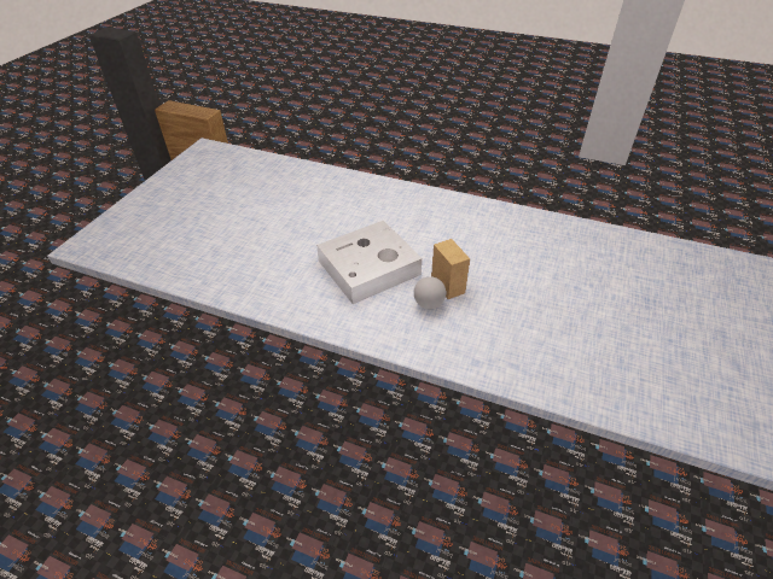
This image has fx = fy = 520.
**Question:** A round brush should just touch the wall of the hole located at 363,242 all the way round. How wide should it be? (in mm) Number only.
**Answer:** 33

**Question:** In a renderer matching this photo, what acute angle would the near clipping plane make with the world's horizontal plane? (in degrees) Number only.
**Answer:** 45

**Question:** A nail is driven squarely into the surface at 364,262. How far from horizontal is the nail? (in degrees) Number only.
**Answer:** 89

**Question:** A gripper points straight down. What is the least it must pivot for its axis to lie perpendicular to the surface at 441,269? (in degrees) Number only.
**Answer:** 90

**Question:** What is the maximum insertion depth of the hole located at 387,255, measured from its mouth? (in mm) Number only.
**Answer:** 34

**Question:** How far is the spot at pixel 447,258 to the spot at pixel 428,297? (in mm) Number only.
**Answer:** 96

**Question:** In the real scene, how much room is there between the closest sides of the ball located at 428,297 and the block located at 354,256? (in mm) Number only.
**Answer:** 55

